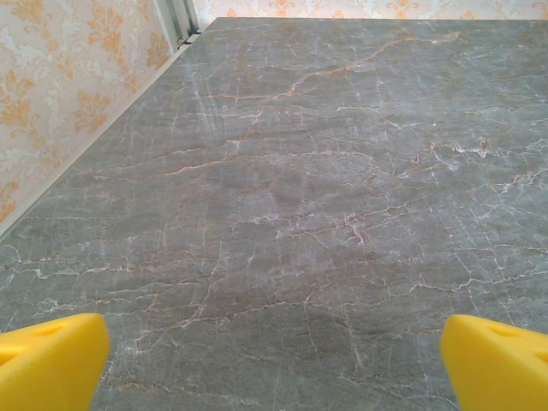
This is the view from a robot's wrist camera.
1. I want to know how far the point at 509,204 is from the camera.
7.8 in
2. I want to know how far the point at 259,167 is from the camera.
9.5 in
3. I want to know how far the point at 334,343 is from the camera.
6.2 in
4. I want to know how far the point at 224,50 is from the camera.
14.7 in
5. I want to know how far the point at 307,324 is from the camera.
6.5 in
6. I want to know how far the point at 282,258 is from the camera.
7.5 in
